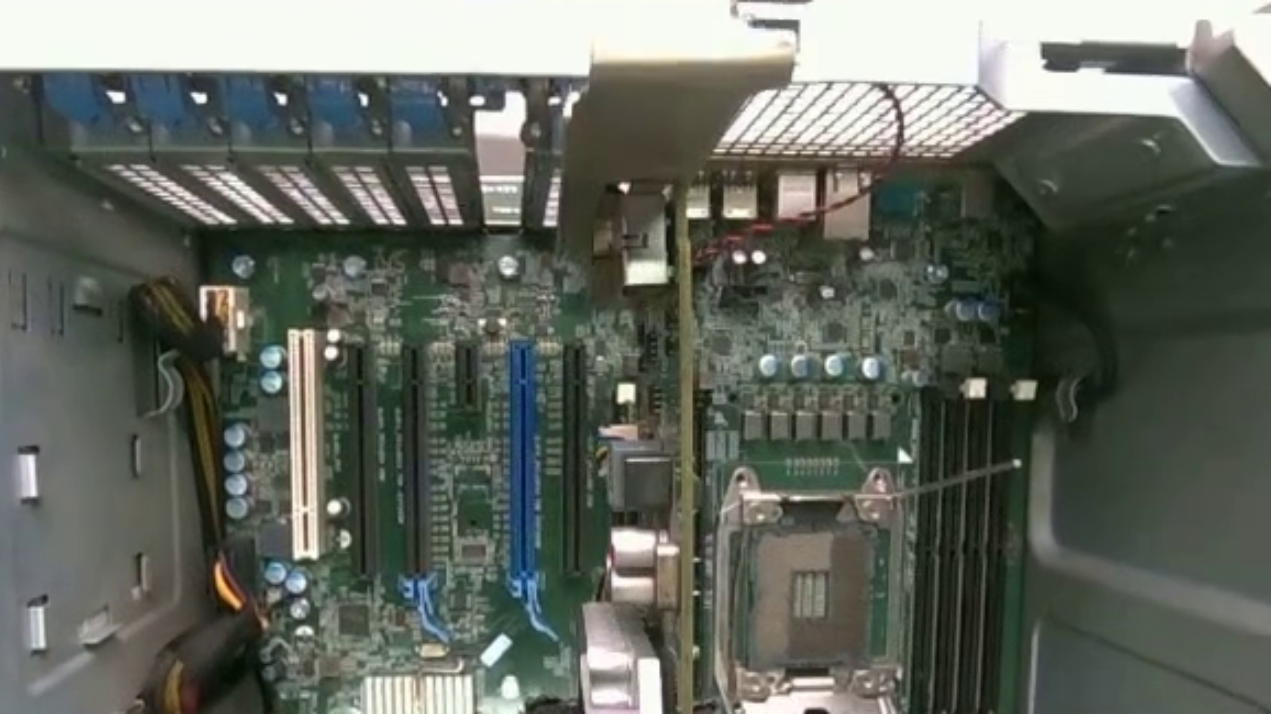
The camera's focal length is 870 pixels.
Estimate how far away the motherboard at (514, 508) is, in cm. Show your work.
Actual size ~ 31.5 cm
Opposite edges: (227, 518), (1021, 493)
Apparent size = sqrt((1021 - 227)**2 + (518 - 493)**2) = 794 px
Depth = focal length * actual size / apparent size = 870 * 31.5 / 794 = 34.5 cm
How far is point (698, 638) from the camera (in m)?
0.347
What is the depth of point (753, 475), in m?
0.344
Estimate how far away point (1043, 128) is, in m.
0.252
